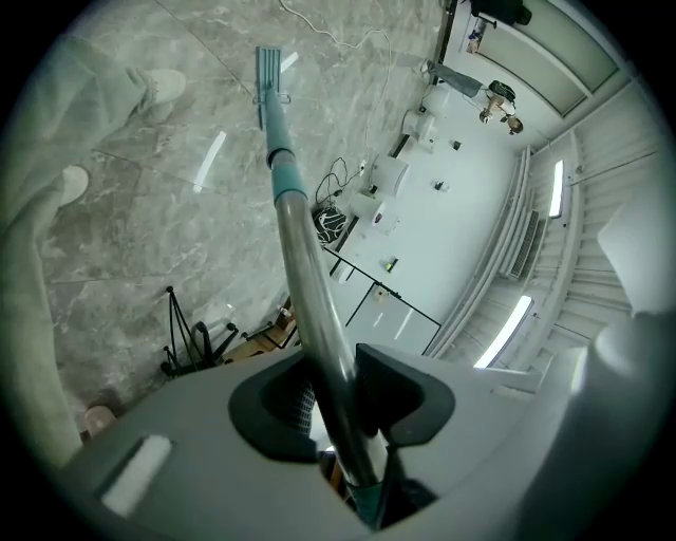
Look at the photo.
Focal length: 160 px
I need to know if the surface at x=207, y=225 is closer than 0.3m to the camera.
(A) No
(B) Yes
A
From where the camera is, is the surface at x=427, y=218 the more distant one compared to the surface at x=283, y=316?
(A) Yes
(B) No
A
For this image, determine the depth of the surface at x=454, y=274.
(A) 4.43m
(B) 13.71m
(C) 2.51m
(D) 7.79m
C
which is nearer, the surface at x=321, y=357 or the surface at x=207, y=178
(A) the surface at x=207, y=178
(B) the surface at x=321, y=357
B
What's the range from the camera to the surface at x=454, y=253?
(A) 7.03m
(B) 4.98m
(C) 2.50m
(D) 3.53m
C
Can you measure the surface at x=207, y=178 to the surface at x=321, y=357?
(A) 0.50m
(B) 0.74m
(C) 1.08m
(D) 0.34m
B
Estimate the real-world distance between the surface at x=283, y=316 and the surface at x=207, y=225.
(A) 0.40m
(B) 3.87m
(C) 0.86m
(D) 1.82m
D
